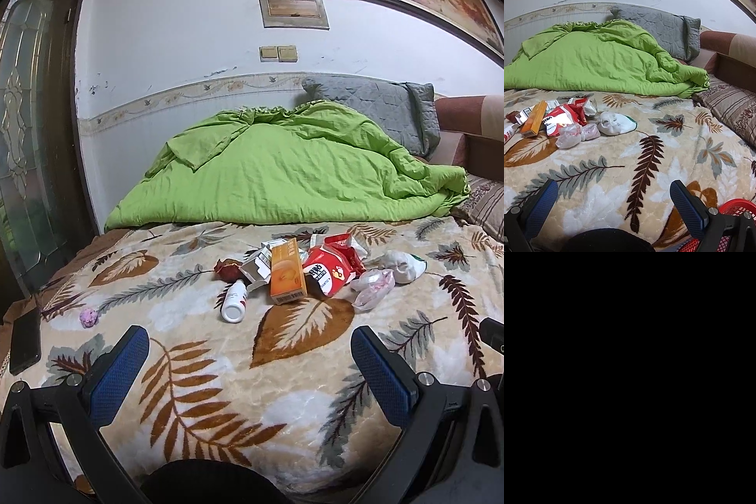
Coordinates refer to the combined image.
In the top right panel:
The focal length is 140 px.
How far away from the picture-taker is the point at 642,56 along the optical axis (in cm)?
72.8

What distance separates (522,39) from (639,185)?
49.26 inches

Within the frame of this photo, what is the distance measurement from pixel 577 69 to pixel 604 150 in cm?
50.6

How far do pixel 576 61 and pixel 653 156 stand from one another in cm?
60.6

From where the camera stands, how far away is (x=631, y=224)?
0.570ft

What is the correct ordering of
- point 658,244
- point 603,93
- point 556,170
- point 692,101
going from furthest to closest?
point 692,101 → point 603,93 → point 556,170 → point 658,244

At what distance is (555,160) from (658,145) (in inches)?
8.98

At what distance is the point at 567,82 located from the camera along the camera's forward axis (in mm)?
576

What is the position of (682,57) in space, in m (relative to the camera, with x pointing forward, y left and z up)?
(0.905, -0.398, 0.509)

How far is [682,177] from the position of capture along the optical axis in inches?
9.77

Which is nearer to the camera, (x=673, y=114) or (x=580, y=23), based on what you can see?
(x=673, y=114)

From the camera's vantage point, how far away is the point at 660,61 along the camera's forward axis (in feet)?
2.372

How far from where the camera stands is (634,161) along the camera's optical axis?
10.69 inches

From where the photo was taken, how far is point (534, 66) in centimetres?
55.1

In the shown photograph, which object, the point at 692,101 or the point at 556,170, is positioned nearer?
the point at 556,170

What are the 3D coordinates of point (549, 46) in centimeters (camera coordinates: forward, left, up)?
(59.2, 42.2, 45.6)

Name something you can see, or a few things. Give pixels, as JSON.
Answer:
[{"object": "red basket", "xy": [754, 223]}]

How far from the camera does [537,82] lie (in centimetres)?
55.0
